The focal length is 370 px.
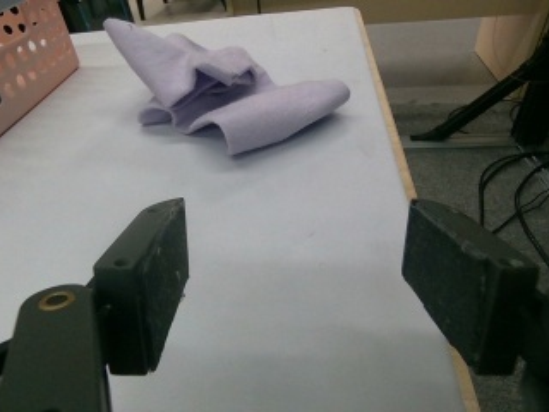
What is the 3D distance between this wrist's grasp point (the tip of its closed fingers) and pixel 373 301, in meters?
0.04

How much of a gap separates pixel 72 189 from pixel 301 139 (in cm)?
12.9

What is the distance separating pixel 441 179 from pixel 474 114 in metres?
0.27

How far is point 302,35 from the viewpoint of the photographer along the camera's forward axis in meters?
0.35

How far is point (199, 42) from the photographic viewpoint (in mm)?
372

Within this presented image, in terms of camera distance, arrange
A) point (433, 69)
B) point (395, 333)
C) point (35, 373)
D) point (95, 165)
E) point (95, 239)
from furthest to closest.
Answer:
point (433, 69)
point (95, 165)
point (95, 239)
point (395, 333)
point (35, 373)

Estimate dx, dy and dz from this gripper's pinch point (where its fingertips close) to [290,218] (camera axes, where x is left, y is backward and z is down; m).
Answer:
(-0.001, -0.051, -0.001)

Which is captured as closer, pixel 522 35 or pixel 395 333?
pixel 395 333

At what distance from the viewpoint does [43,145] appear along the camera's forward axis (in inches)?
9.61

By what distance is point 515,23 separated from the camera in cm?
154.0

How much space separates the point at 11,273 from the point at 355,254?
0.481 feet

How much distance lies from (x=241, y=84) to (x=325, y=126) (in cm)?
7.3

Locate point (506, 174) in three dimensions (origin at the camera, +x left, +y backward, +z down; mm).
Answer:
(-742, -1199, -101)

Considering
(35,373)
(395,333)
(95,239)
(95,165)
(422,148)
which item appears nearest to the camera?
(35,373)

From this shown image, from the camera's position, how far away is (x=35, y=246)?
6.67 inches

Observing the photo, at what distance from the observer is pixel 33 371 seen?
50 mm

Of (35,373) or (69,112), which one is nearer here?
(35,373)

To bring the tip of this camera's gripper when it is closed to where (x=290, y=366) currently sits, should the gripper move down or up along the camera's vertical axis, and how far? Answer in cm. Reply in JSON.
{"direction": "down", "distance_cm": 4.3}

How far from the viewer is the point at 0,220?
188 millimetres

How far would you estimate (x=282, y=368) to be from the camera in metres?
0.11

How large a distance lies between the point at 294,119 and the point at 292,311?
0.11 meters

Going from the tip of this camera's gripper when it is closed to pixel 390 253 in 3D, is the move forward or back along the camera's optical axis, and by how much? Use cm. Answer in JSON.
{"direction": "forward", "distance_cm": 3.0}

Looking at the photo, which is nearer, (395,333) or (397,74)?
(395,333)

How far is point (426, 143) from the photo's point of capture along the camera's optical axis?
137.9 centimetres

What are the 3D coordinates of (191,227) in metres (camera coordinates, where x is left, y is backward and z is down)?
(0.038, -0.168, 0.010)

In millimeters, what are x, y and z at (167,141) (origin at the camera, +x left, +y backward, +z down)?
(66, -227, -39)

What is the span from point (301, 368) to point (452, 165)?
130.8 centimetres
